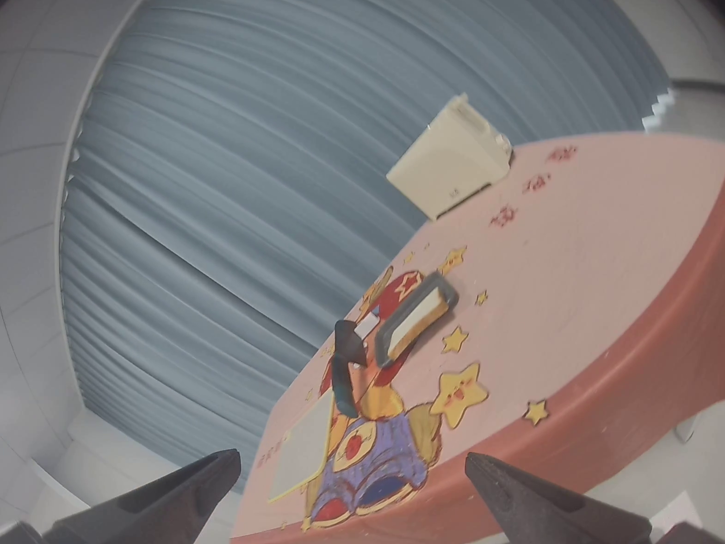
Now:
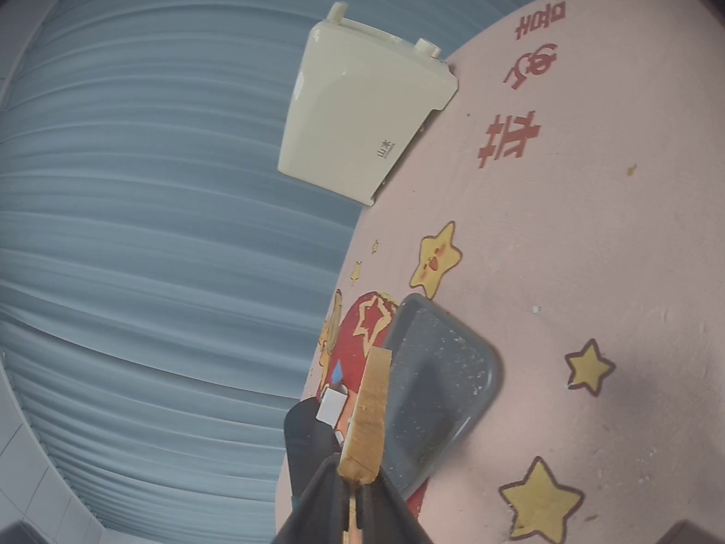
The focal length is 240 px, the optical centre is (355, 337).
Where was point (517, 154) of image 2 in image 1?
[502, 227]
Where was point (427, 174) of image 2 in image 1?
[468, 218]
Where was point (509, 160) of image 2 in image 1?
[498, 228]
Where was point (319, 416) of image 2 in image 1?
[355, 331]
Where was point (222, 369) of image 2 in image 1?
[264, 299]
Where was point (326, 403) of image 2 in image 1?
[361, 325]
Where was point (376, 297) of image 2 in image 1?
[416, 272]
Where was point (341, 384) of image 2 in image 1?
[376, 316]
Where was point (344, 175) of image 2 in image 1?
[425, 197]
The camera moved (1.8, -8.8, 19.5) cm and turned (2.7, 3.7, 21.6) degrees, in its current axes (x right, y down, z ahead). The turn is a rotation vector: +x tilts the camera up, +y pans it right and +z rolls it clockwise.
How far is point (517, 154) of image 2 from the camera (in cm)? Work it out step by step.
In image 1: (502, 227)
Lens distortion: too large to triangulate
Depth by eye ≈ 10.5 cm
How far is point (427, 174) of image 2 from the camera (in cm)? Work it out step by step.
In image 1: (468, 218)
Lens distortion: too large to triangulate
Depth by eye ≈ 20.5 cm
